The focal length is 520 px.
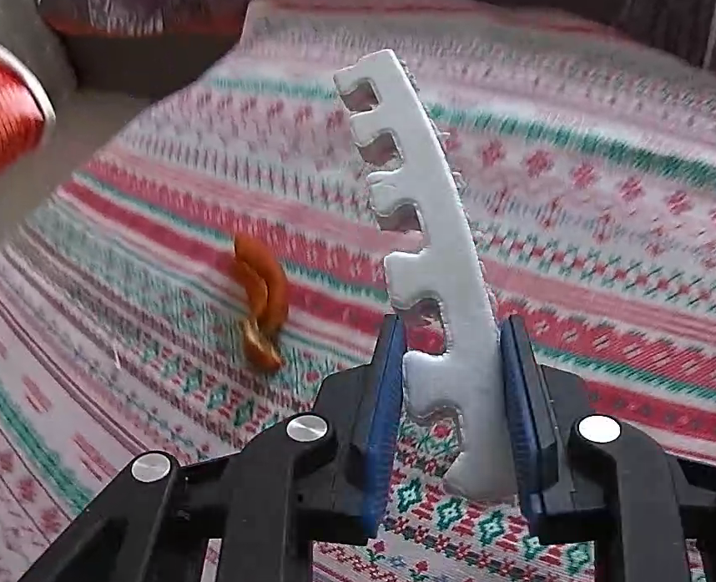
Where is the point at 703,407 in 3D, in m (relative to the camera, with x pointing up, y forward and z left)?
(-0.057, 0.182, -0.144)

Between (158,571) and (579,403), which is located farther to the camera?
(579,403)

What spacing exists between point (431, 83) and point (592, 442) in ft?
1.064

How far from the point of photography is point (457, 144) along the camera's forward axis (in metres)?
0.302

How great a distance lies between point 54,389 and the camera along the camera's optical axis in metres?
0.270

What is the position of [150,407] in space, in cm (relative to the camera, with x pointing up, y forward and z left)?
(-6.3, 25.2, 11.0)

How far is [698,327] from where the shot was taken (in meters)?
0.203

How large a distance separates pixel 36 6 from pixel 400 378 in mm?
1370

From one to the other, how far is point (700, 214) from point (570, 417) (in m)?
0.222

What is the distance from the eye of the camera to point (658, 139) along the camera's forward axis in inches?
10.74

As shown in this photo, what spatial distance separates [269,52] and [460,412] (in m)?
0.426

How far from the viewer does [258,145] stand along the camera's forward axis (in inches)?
13.89

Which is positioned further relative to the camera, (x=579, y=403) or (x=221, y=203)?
(x=221, y=203)

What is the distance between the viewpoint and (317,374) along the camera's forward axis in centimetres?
24.0

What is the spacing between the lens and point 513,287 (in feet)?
0.800

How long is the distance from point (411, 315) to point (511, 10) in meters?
0.388

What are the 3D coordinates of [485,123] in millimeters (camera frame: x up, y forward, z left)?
(104, 303, -78)

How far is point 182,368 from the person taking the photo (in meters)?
0.262

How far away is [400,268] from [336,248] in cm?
15.7

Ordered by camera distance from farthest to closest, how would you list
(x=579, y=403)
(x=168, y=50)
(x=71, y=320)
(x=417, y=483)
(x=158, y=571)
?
(x=168, y=50)
(x=71, y=320)
(x=417, y=483)
(x=579, y=403)
(x=158, y=571)

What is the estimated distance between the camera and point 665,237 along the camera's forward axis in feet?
0.764

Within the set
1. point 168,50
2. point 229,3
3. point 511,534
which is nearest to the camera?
point 511,534

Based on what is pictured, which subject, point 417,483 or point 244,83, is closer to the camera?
point 417,483
